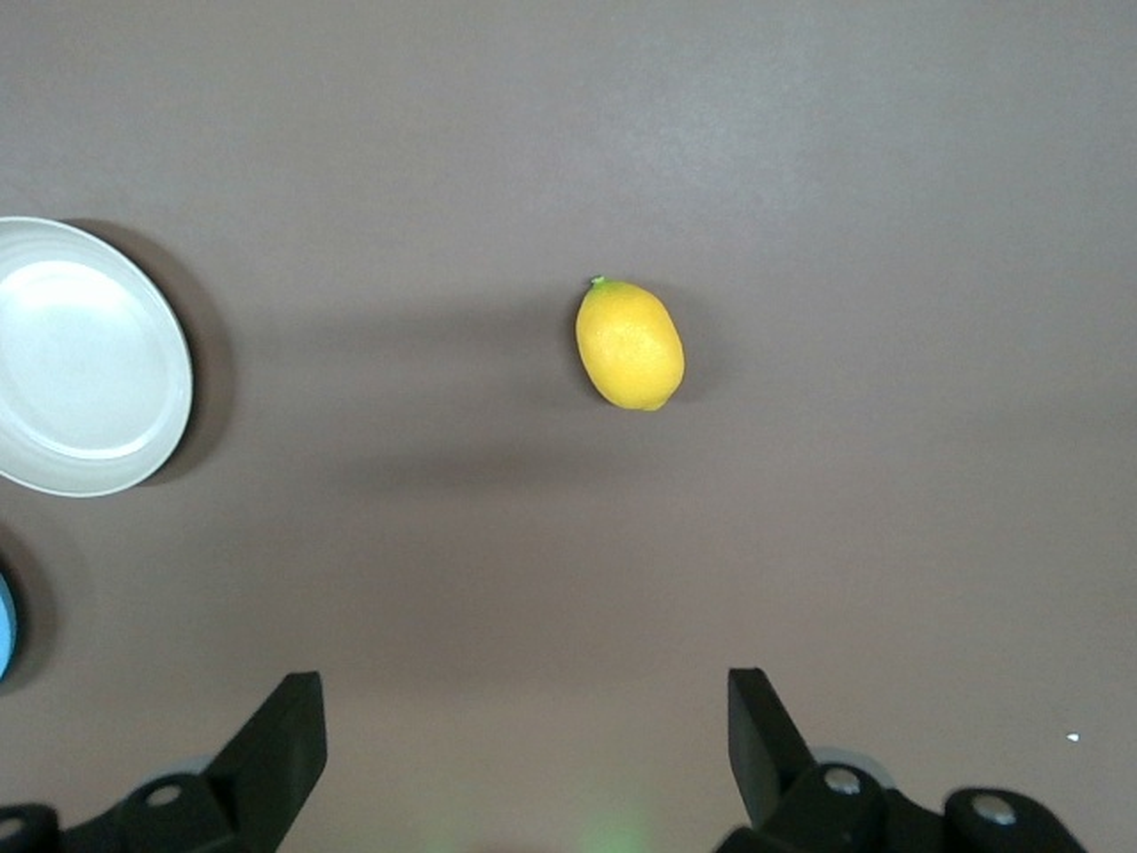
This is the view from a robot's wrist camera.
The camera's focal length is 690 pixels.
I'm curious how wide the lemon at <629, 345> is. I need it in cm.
7
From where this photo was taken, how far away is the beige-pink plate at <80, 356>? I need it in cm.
49
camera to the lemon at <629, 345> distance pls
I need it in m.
0.42
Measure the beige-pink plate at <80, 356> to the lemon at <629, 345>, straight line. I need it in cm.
40
